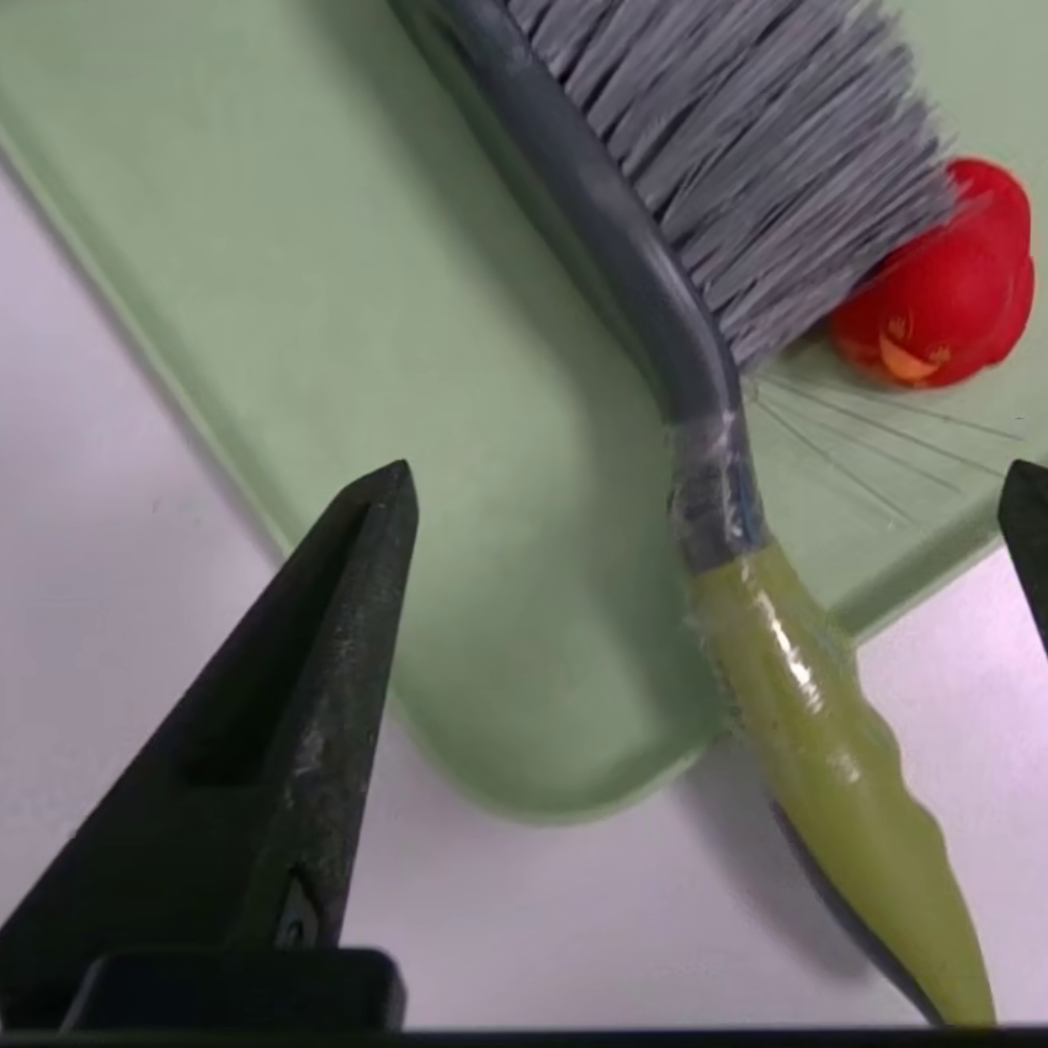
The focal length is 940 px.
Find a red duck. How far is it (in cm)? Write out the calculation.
Pixel: (941, 291)
Opposite edges: (882, 382), (1028, 198)
Size in the image = √((1028 - 882)² + (382 - 198)²) = 235 px
True size ≈ 4.8 cm
Distance from the camera = focal length × true size / size in the image = 940 × 4.8 / 235 = 19.2 cm
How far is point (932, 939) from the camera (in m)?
0.195
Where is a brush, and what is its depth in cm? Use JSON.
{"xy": [722, 188], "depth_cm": 19.1}
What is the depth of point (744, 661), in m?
0.191
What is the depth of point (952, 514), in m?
0.224
